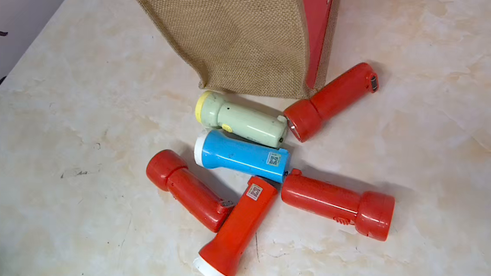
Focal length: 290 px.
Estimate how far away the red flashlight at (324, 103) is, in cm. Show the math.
True size ≈ 12.3 cm
Opposite edges: (290, 128), (373, 69)
Size in pixels = √((373 − 290)² + (128 − 69)²) = 102 px
Depth = focal length × true size ÷ size in pixels = 290 × 12.3 ÷ 102 = 35.0 cm
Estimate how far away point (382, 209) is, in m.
0.294
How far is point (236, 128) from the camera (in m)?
0.377
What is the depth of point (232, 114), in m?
0.377
